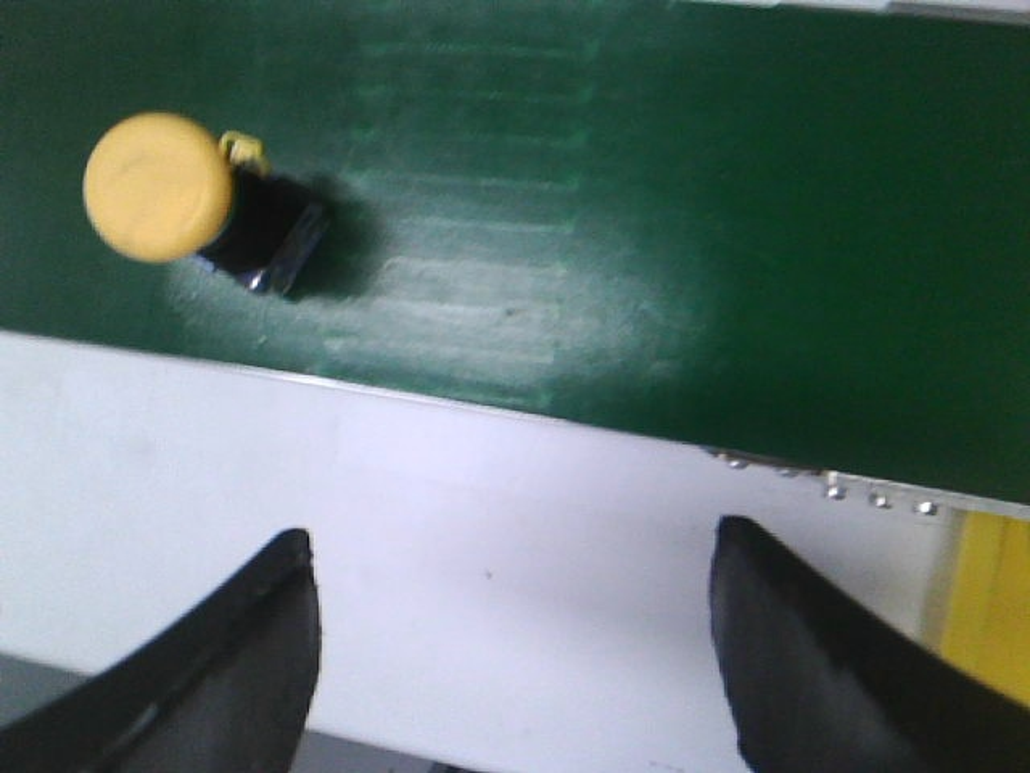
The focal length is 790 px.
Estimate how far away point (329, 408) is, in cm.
34.0
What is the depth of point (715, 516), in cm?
32.2
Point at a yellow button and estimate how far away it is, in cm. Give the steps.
Location: (158, 181)
Edge pixels: (157, 113), (157, 261)
Span in pixels = 261 - 113 = 148 px
Actual span ≈ 3.7 cm
Depth = focal length × actual span / span in pixels = 790 × 3.7 / 148 = 19.8 cm
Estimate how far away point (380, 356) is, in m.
0.265
